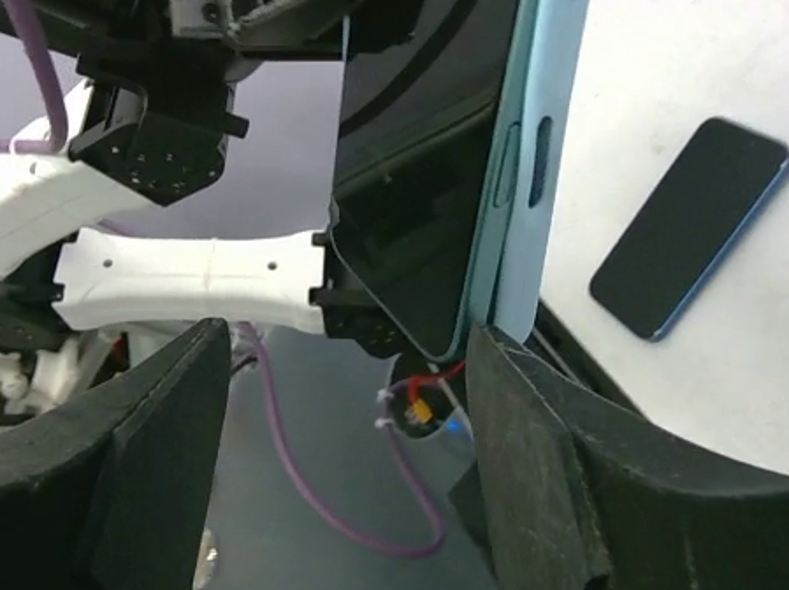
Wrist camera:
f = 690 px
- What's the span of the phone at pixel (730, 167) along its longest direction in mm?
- 143 mm.
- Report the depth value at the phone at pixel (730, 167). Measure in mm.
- 431 mm.
